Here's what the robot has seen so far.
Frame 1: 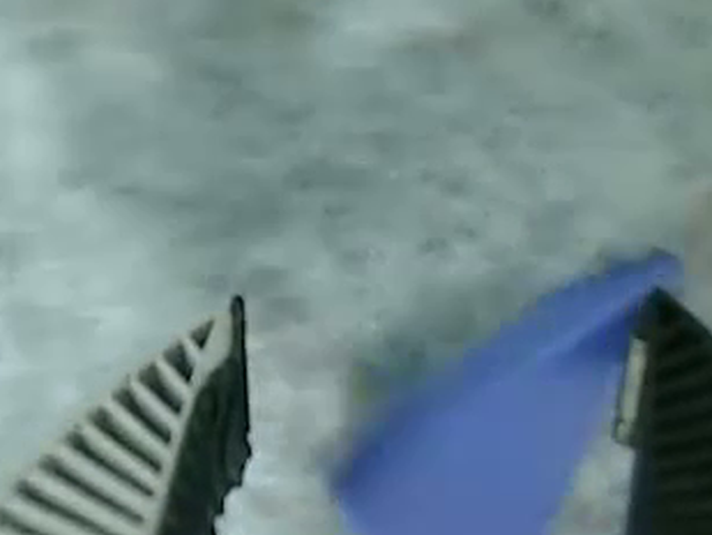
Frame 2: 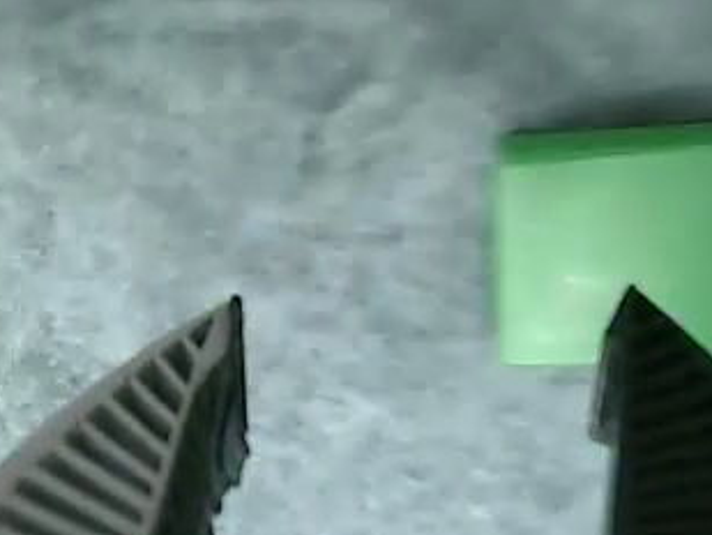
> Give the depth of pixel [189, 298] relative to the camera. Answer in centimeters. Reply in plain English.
16.8 centimeters or so.
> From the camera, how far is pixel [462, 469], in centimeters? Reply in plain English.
The depth is 18.1 centimeters.
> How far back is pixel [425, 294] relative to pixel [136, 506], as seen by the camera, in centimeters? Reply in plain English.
By about 7.1 centimeters.
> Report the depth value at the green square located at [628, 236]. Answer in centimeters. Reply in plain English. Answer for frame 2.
The depth is 15.1 centimeters.
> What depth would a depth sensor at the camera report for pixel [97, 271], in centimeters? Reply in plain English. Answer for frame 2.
Maybe 16.6 centimeters.
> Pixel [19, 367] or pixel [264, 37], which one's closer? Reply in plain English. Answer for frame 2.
Pixel [264, 37] is the nearer one.
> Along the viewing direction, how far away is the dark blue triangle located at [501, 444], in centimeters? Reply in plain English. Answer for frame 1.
About 12.5 centimeters.
